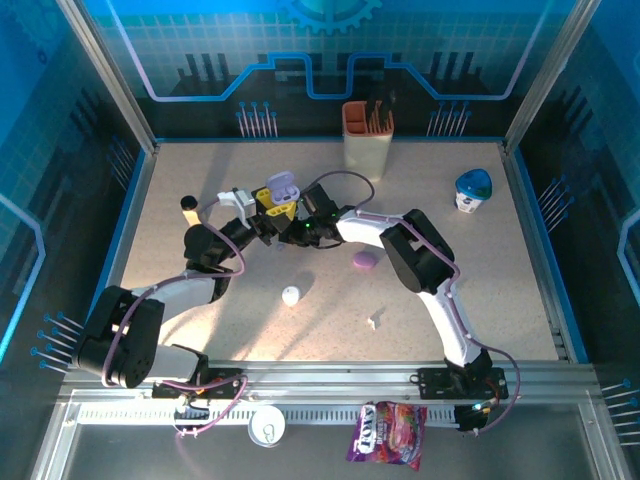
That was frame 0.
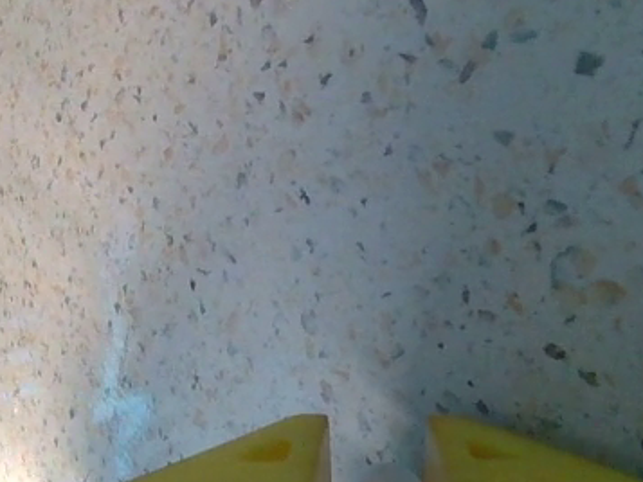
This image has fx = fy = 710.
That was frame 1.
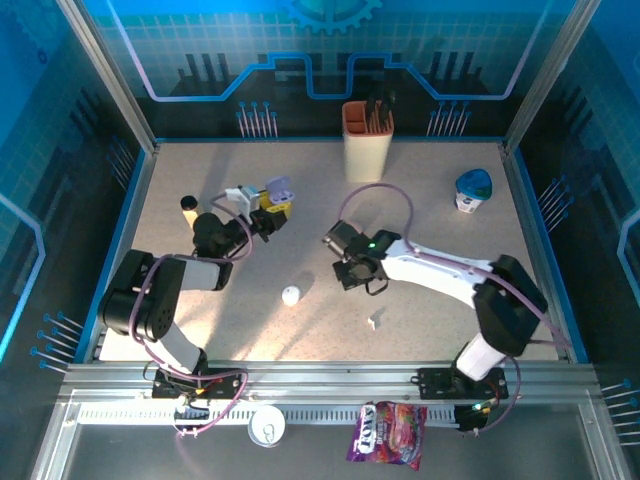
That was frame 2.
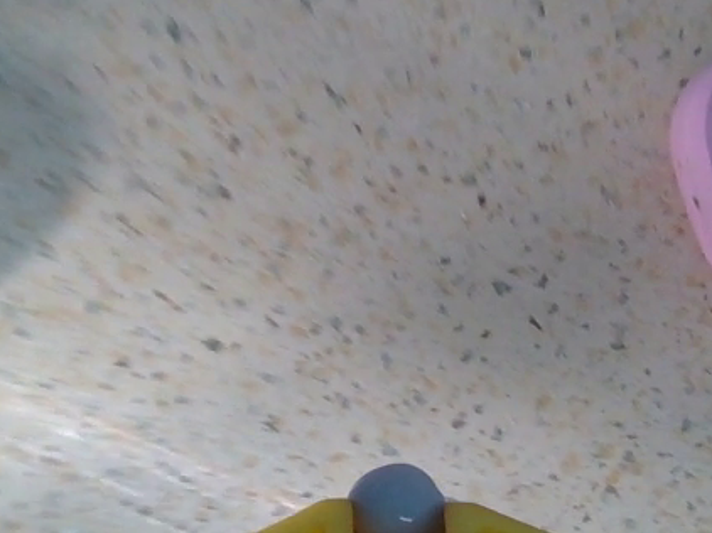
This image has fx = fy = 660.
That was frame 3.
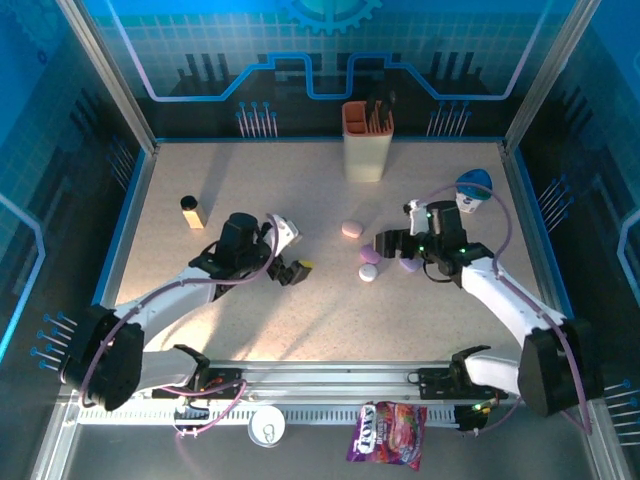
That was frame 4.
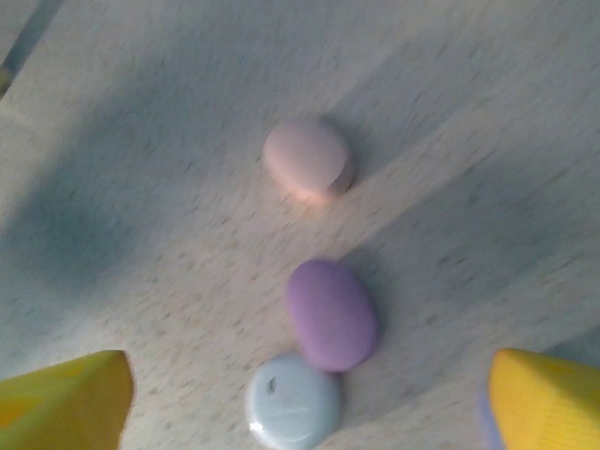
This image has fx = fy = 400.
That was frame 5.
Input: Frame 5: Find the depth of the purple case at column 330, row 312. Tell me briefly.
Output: 0.201 meters or so.
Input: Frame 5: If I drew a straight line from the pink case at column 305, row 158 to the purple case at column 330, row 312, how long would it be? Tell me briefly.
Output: 0.091 meters or so.
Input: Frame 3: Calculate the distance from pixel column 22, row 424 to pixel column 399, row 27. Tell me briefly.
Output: Estimated: 0.133 meters.
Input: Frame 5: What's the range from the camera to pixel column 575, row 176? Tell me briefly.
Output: It's 0.199 meters away.
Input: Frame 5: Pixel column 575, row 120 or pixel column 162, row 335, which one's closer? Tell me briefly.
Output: It's pixel column 575, row 120.
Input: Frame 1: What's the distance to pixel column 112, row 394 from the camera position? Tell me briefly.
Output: About 0.180 meters from the camera.
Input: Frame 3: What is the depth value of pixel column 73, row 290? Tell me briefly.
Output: Approximately 0.164 meters.
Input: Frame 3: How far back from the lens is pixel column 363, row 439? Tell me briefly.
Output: 0.161 meters or so.
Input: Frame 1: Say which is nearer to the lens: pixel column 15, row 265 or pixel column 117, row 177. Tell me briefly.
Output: Pixel column 117, row 177 is the nearer one.
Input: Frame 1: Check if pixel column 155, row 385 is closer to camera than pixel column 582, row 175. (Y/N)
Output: N
